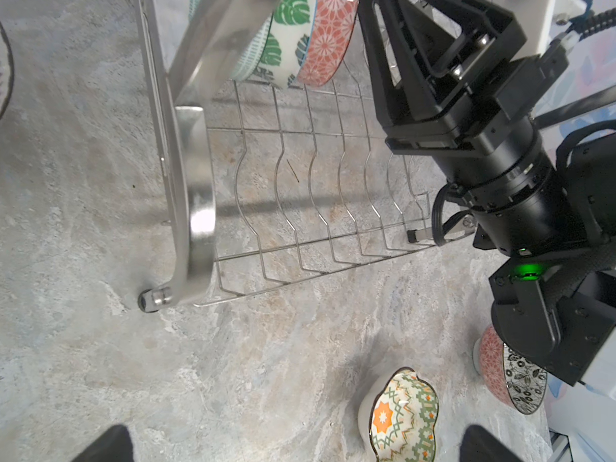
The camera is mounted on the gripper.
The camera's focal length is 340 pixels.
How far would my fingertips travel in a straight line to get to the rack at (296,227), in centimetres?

about 24.6 cm

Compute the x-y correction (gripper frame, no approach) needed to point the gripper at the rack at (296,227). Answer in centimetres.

left: 0.1 cm, then down: 4.5 cm

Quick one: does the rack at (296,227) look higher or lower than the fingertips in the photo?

higher

